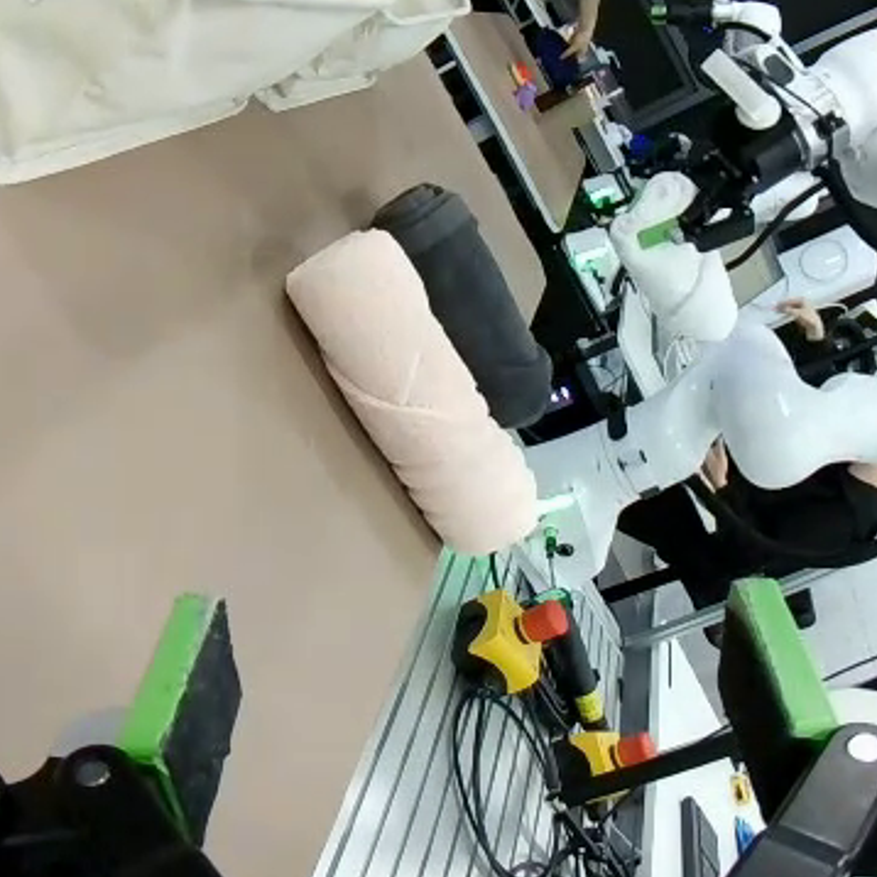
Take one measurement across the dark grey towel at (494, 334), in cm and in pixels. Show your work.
Physical size ≈ 20.6 cm
Edge pixels: (406, 191), (542, 412)
Size in pixels = √((542 − 406)² + (412 − 191)²) = 259 px
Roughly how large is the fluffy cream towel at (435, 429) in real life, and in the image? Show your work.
Physical size ≈ 21.6 cm
Edge pixels: (328, 246), (503, 546)
Size in pixels = √((503 − 328)² + (546 − 246)²) = 347 px
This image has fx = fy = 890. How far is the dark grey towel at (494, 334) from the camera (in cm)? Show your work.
Depth = focal length × physical size / size in pixels = 890 × 20.6 / 259 = 70.8 cm
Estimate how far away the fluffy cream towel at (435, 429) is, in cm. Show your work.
Depth = focal length × physical size / size in pixels = 890 × 21.6 / 347 = 55.4 cm
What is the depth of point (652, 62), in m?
4.449
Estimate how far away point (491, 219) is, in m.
1.062
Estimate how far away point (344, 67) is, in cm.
63.4
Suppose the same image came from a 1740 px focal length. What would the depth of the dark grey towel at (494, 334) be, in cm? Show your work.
Depth = focal length × physical size / size in pixels = 1740 × 20.6 / 259 = 138.4 cm
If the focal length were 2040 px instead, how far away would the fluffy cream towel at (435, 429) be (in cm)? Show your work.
Depth = focal length × physical size / size in pixels = 2040 × 21.6 / 347 = 127.0 cm
